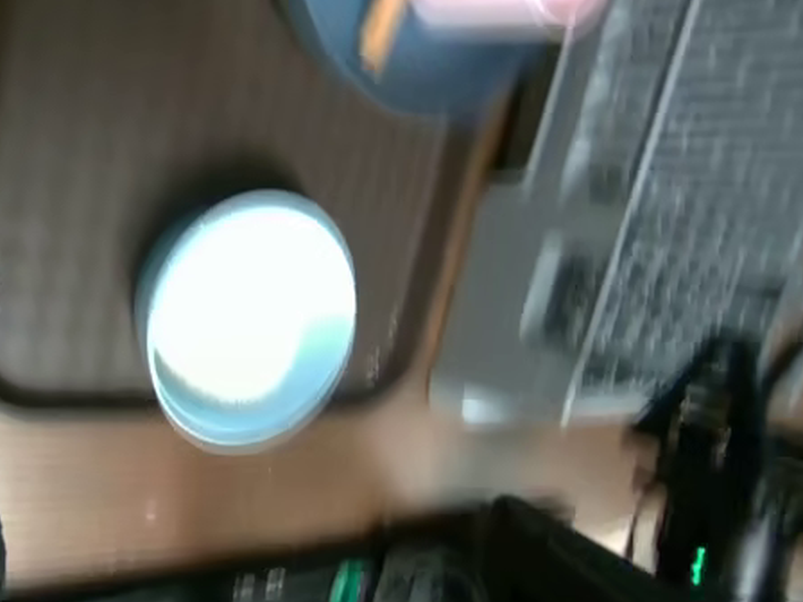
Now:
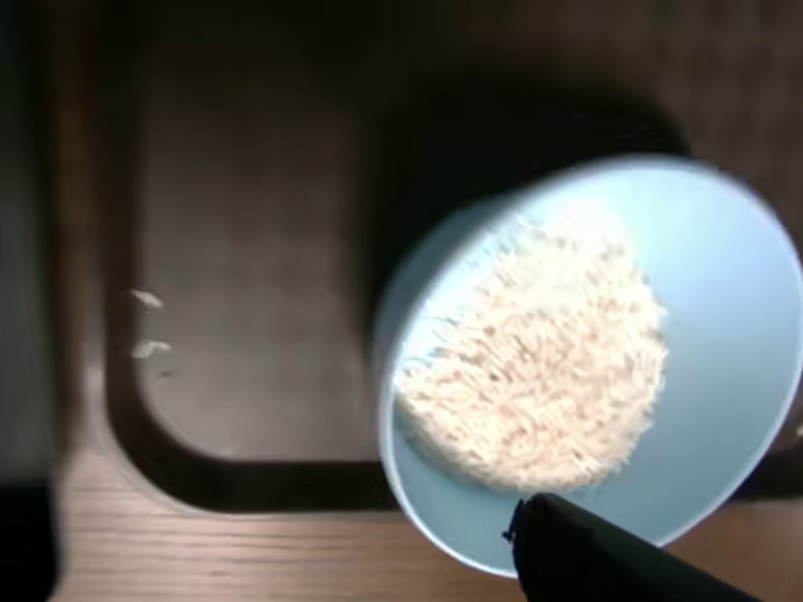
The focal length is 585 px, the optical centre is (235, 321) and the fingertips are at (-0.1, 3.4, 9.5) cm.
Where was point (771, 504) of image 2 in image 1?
[347, 420]
